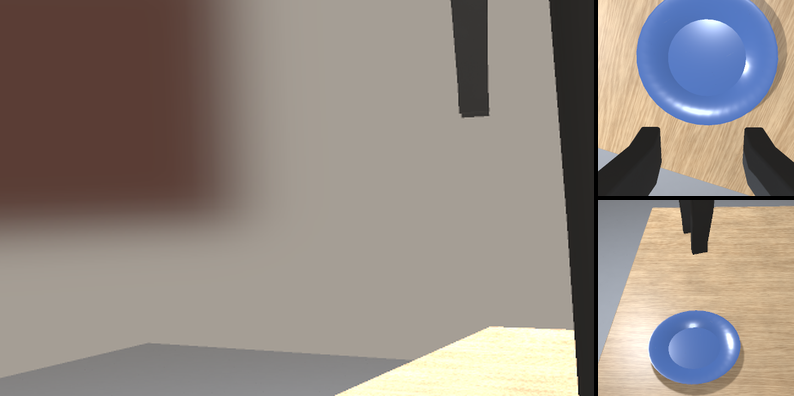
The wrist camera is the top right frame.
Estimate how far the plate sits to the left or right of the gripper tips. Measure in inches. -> 0.2 inches to the right.
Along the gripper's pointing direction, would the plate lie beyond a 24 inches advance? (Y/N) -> N.
